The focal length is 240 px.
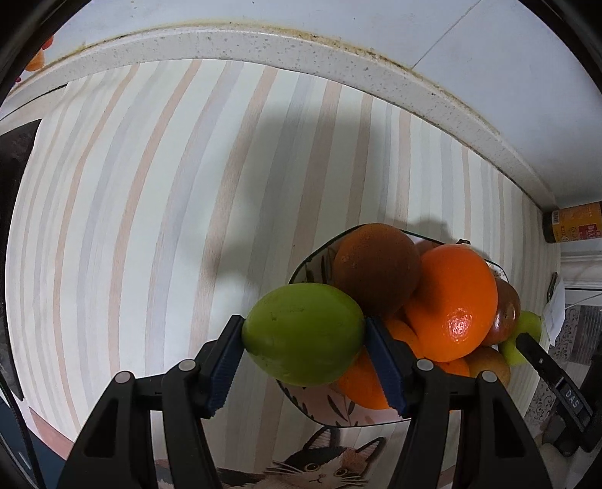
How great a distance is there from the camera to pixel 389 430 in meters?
0.18

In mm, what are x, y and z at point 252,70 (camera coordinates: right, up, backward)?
(-48, 171, -180)

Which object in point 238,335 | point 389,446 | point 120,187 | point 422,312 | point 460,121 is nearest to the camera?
point 238,335

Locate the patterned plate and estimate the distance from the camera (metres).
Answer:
(308,261), 0.147 metres

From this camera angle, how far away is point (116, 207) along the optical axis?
0.489 ft

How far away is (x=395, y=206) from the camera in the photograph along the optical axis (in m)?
0.20

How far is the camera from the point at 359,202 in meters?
0.19

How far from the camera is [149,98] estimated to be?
0.16 m

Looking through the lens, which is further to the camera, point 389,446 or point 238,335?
point 389,446

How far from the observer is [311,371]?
9.0 cm

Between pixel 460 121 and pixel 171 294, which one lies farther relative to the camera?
pixel 460 121

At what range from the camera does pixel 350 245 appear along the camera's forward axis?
0.13 metres

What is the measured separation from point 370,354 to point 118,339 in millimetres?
192

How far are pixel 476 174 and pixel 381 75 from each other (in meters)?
0.17

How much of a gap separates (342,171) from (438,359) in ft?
0.54

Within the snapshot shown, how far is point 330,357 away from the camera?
90 mm

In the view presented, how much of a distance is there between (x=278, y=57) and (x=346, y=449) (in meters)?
0.39

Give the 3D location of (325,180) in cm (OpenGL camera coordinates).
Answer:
(1.9, 5.2, -18.4)

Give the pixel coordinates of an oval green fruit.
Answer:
(303, 334)
